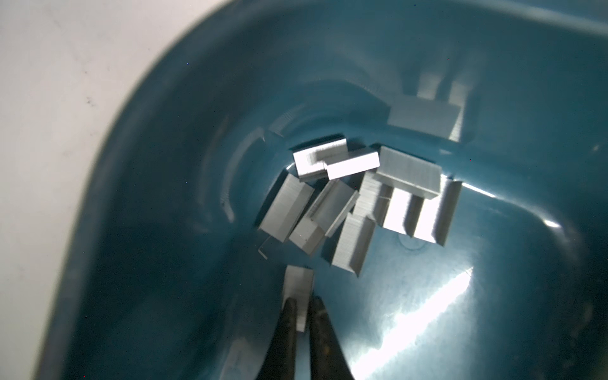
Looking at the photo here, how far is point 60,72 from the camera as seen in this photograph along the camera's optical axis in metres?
0.108

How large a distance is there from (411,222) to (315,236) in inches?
1.62

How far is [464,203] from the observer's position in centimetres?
9.1

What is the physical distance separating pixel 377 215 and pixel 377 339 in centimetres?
5.2

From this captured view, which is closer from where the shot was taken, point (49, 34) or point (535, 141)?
point (535, 141)

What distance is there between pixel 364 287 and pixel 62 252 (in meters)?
0.151

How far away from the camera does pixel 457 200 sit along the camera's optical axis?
8.9 centimetres

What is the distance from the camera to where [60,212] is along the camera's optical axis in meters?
0.109

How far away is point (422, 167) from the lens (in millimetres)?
87

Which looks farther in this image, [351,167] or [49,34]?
[49,34]

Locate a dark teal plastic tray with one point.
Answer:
[157,138]

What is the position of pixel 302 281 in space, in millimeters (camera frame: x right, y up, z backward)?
(0, -40, -95)

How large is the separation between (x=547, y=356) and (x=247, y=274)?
0.423 ft

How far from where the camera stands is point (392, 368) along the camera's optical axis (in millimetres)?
95

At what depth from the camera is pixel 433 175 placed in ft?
0.285

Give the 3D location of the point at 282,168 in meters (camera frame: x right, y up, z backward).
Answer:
(-0.008, 0.007, -0.092)

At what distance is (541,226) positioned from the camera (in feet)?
0.285
